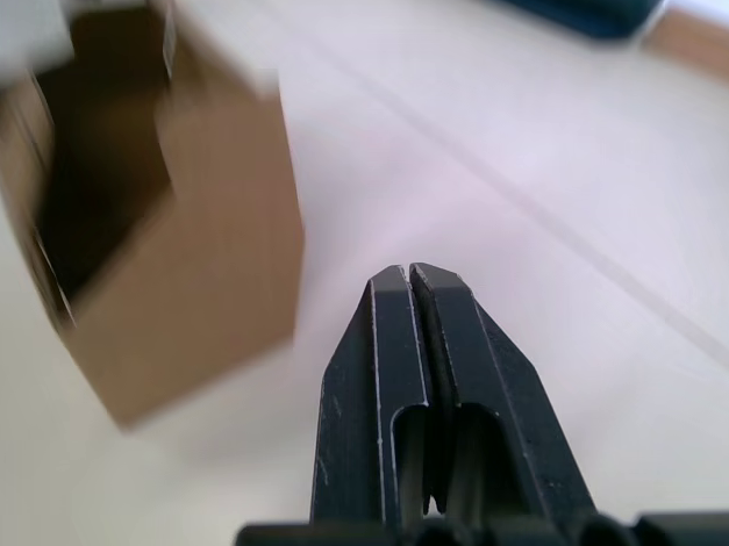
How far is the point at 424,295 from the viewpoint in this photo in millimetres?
77

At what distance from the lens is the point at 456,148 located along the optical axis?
30.6 cm

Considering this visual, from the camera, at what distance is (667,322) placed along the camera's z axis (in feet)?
0.78

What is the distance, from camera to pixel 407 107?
0.33 m

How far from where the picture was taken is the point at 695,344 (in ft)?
0.75

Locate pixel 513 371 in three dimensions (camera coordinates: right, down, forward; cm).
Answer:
(2.1, 1.4, 6.5)

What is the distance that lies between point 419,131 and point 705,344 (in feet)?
0.68

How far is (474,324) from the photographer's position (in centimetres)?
7.1

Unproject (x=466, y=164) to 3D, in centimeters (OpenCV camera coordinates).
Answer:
(6.7, -7.1, 29.6)

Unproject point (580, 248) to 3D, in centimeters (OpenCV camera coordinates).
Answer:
(12.6, -1.5, 26.4)

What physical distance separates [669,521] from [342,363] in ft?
0.15

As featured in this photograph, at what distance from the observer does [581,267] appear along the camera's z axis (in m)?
0.25

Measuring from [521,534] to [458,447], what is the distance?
0.042 feet

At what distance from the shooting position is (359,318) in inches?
2.89

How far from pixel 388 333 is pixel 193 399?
0.13 m

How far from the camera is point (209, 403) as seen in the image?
0.571ft
